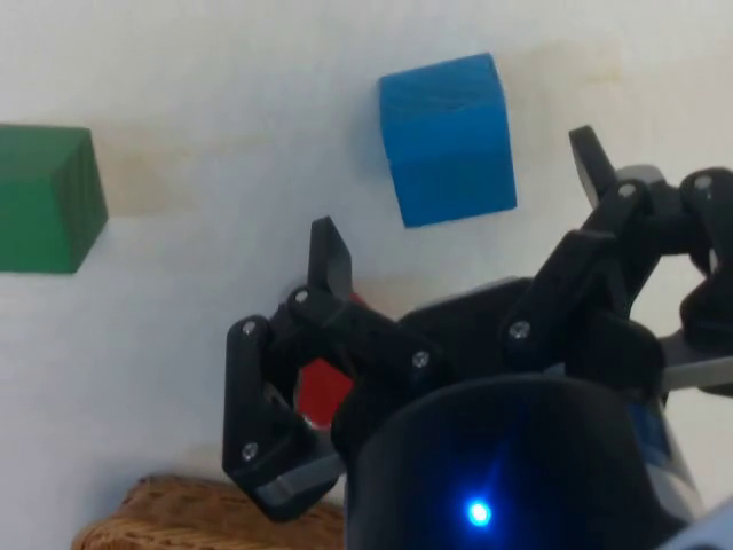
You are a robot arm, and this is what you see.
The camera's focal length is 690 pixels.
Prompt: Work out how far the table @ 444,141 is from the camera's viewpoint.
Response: 26.8 cm

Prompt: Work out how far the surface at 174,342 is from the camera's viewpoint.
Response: 40.2 cm

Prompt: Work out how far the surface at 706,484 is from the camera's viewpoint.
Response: 48.4 cm

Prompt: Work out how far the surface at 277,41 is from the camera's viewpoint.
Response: 29.9 cm

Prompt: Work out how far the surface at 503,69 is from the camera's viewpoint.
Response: 30.6 cm

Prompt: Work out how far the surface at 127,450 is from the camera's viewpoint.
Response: 46.1 cm

